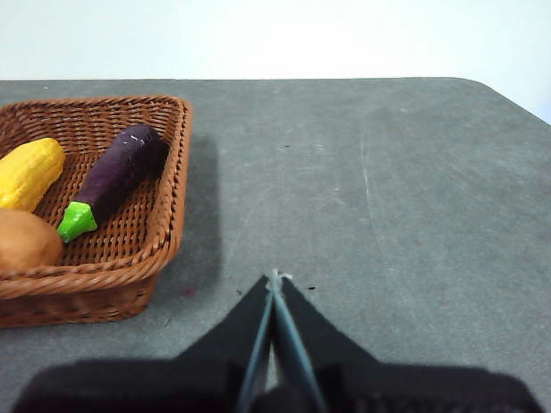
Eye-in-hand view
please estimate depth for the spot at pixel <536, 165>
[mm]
About 454 mm.
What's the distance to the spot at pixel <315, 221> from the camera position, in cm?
About 35.3 cm.
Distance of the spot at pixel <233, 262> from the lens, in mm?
About 305 mm.
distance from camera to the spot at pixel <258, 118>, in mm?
About 551 mm.
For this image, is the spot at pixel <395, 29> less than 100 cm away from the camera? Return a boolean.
True
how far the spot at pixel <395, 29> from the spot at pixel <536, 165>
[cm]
About 34.0 cm.
